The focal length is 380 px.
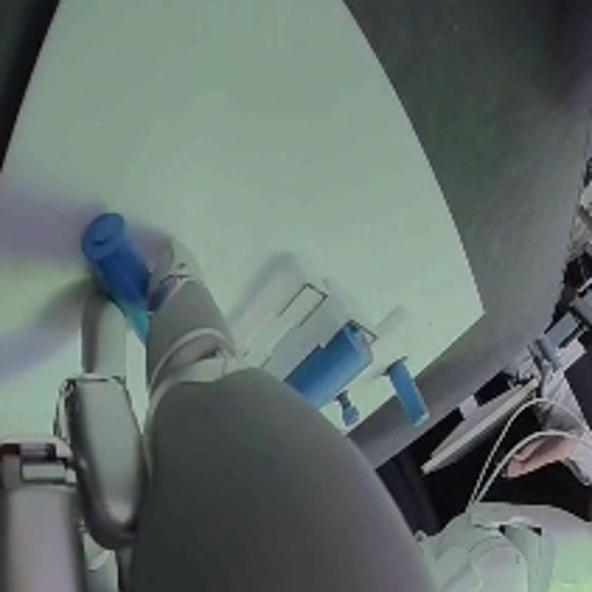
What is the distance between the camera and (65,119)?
7.9cm

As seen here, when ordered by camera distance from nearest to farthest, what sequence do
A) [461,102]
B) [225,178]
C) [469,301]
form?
[225,178] → [461,102] → [469,301]

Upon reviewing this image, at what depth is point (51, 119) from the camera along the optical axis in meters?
0.08

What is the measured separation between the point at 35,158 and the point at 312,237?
0.11 metres

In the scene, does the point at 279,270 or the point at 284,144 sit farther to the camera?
the point at 279,270

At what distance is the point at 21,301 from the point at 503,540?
43.4 cm

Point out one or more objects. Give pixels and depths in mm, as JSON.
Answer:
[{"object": "board", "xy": [279, 82], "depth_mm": 109}]

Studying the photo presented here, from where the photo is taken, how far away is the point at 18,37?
0.06m

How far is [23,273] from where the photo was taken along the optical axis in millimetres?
94

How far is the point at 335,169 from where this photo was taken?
14.4cm

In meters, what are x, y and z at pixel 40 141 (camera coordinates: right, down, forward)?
(-0.059, -0.034, 0.077)

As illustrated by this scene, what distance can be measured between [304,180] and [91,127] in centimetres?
7.5

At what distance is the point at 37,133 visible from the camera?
2.98 inches

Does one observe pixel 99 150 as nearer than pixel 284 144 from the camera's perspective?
Yes

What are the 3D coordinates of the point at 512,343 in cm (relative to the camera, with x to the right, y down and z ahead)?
(35.0, 4.2, 57.9)

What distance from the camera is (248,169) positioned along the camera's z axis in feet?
0.40

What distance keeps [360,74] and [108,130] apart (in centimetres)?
8.0

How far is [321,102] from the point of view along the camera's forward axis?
0.398 ft
